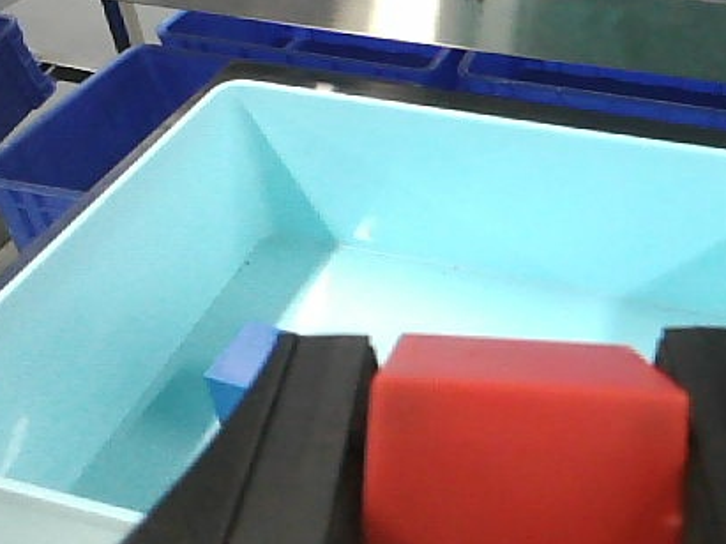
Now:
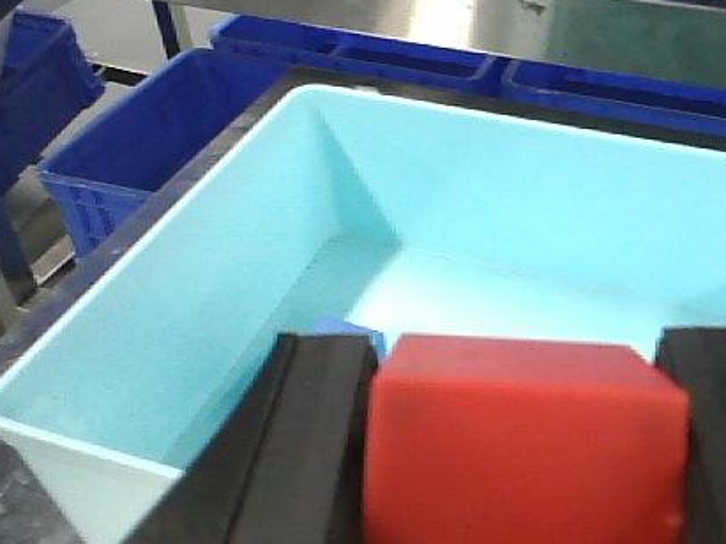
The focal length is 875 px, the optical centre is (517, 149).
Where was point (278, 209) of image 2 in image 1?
[205, 210]
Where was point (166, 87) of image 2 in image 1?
[111, 85]
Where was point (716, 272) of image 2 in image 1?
[659, 263]
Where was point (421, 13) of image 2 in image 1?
[359, 3]
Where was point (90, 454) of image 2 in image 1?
out of view
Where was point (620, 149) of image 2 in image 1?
[557, 139]
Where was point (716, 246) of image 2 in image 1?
[658, 236]
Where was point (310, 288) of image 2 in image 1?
[243, 291]
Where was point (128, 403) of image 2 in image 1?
[39, 419]
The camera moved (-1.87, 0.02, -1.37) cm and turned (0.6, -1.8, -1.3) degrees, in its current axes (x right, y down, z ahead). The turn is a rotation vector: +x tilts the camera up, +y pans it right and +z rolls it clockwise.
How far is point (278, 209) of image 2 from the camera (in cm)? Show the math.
Match in image 1: (205, 210)
Lens distortion: small
With the camera's turn undone = (205, 210) rotated by (-0.6, 1.8, 1.3) degrees = (234, 212)
Shift in x = 234 − 278 = -44 px
Pixels from centre = 234 − 517 = -283 px
Depth = (focal length × move right − pixels from centre × move ahead) ÷ shift = (875 × (-1.87) − (-283) × (-1.37)) ÷ (-44) = (-1636.25 − 387.71) ÷ (-44) = -2023.96 ÷ (-44) = 46.0 cm
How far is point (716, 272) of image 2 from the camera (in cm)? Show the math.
Match in image 1: (659, 263)
Lens distortion: small
With the camera's turn undone = (659, 263) rotated by (-0.6, 1.8, 1.3) degrees = (685, 277)
Shift in x = 685 − 716 = -31 px
Pixels from centre = 685 − 517 = 168 px
Depth = (focal length × move right − pixels from centre × move ahead) ÷ shift = (875 × (-1.87) − 168 × (-1.37)) ÷ (-31) = (-1636.25 − (-230.16)) ÷ (-31) = -1406.09 ÷ (-31) = 45.4 cm
